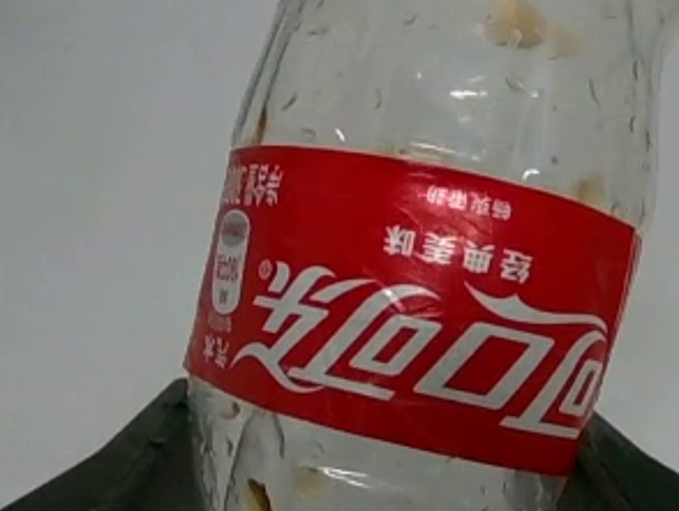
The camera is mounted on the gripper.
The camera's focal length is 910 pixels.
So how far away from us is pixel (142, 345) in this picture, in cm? 42.1 cm
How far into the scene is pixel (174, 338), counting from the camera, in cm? 41.7 cm
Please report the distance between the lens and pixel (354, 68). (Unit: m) 0.109 m
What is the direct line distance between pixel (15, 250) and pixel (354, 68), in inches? 15.4 in
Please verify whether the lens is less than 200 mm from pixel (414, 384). yes
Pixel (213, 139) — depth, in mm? 456 mm
